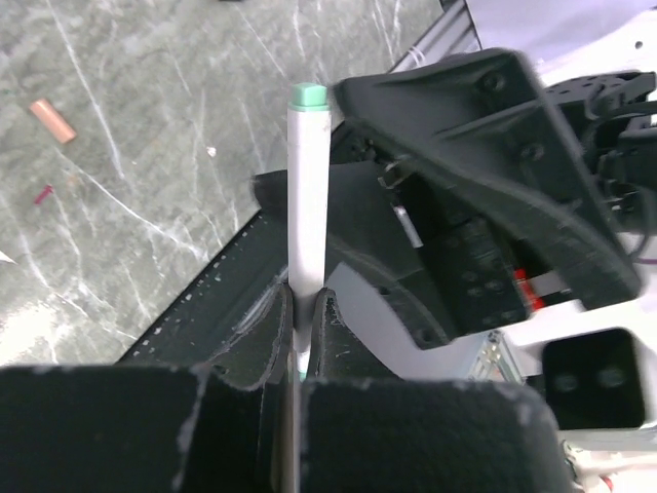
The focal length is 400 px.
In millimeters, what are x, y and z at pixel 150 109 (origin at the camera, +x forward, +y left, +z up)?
(330, 146, 116)

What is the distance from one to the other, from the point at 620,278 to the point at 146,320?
0.33m

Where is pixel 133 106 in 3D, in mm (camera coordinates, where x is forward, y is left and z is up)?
(322, 156, 115)

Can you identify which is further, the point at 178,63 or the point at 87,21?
the point at 178,63

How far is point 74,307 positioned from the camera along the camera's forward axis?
30.7 cm

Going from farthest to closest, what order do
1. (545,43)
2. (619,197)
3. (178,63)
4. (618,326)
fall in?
1. (545,43)
2. (178,63)
3. (619,197)
4. (618,326)

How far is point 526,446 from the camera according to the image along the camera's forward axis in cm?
3.0

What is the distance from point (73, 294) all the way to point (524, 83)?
1.067ft

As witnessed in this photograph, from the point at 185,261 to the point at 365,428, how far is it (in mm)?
355

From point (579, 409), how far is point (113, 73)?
368mm

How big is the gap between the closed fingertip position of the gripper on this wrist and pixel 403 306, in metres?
0.06

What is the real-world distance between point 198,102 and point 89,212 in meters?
0.13

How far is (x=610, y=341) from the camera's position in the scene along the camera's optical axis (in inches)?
6.59

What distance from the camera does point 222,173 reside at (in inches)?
14.84

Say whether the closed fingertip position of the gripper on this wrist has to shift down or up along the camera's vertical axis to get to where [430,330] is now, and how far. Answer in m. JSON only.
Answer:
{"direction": "down", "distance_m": 0.022}

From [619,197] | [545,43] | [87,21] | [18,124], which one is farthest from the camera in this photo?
[545,43]

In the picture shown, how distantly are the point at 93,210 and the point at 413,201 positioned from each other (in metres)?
0.25

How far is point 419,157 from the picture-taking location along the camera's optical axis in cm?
12.0

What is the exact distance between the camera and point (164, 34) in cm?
33.2

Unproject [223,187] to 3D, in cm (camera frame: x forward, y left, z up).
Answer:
(37.9, 9.8, 5.8)

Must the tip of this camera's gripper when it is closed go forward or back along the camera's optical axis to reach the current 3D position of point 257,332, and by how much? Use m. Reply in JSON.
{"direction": "back", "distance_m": 0.050}

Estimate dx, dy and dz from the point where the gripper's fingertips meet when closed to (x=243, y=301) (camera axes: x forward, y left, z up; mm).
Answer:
(251, 77, -34)

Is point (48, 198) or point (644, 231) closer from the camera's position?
point (644, 231)

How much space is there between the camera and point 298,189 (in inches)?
4.79

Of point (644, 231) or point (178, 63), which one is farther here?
point (178, 63)

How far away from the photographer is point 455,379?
3.3 cm

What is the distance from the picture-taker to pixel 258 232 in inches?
15.97
